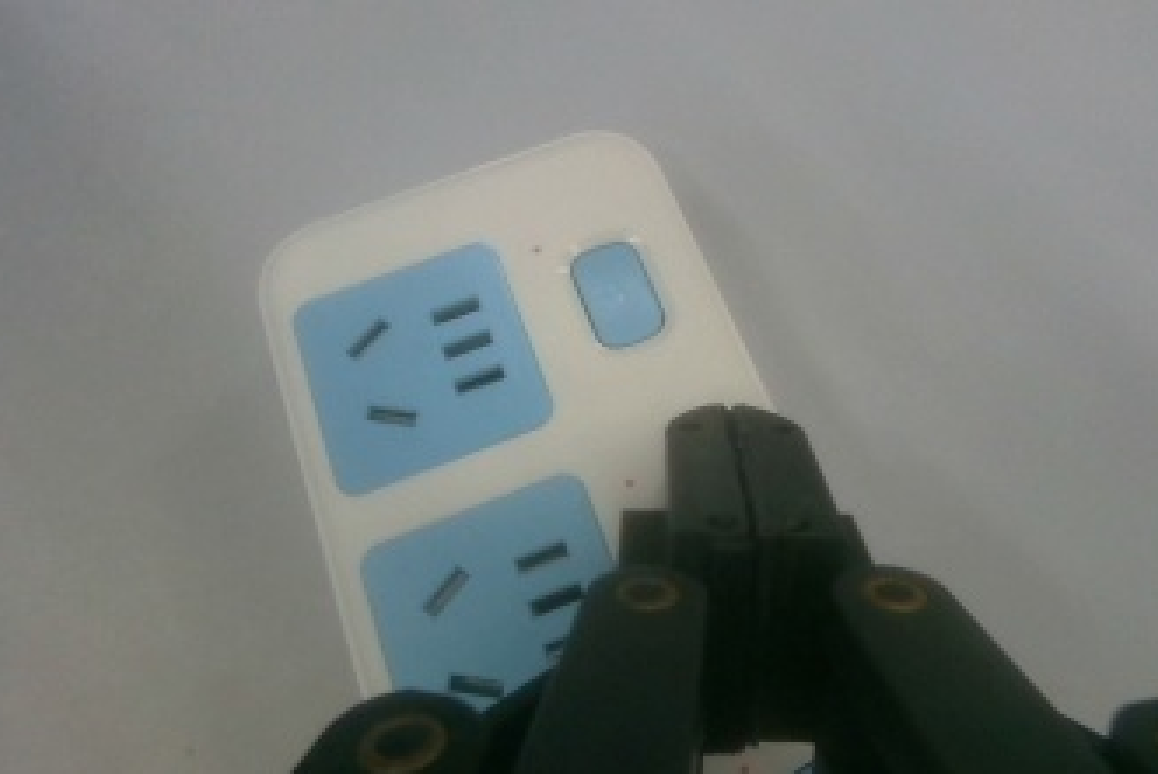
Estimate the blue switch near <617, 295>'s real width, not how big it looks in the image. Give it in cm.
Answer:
1.1 cm
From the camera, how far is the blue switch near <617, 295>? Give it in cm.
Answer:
12.3 cm
